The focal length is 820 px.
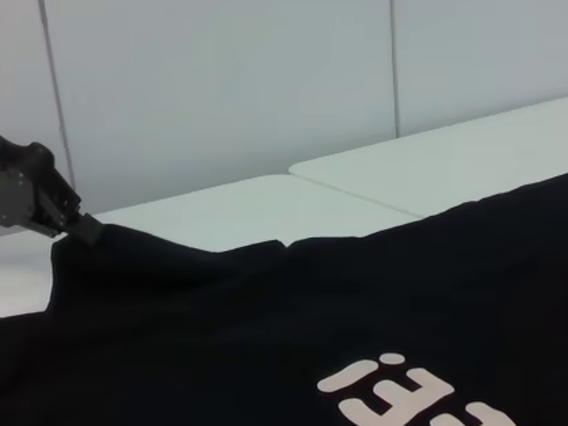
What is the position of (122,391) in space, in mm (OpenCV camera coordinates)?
(-88, 97, 456)

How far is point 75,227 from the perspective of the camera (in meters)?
0.61

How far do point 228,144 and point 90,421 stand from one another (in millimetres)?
514

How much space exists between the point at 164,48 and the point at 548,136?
1.436 feet

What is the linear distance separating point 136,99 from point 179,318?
1.240 ft

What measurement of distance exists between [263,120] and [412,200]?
0.792ft

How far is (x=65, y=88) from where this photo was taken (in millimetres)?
819

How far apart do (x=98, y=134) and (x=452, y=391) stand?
20.75 inches

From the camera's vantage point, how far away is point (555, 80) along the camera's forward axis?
1106 millimetres

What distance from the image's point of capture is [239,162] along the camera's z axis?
36.19 inches

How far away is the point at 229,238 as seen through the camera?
0.69 m

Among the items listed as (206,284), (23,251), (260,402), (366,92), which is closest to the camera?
(260,402)

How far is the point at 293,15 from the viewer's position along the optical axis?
906 millimetres

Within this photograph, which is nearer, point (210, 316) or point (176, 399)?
point (176, 399)

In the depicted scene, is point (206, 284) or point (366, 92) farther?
point (366, 92)

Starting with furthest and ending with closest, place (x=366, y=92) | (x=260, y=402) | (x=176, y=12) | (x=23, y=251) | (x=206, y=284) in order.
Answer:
(x=366, y=92) > (x=176, y=12) > (x=23, y=251) > (x=206, y=284) > (x=260, y=402)

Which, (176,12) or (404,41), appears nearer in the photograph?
(176,12)

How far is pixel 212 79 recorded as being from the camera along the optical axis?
0.88m

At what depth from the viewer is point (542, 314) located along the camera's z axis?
0.51 metres

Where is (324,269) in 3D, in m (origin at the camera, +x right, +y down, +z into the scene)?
(0.029, 0.041, 0.597)

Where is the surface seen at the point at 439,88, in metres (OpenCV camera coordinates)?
(0.195, -0.155, 1.020)

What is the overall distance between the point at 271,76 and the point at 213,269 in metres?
0.37

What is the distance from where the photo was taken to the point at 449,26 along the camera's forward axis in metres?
1.00
